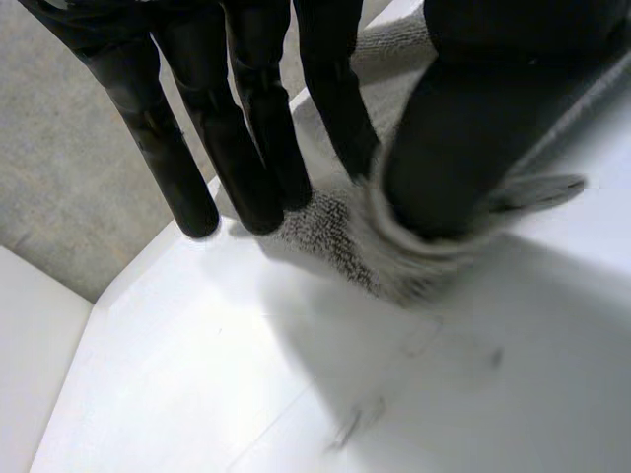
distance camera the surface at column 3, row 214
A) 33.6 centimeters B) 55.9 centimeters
B
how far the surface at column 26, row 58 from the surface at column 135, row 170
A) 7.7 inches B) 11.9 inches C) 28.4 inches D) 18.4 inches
A
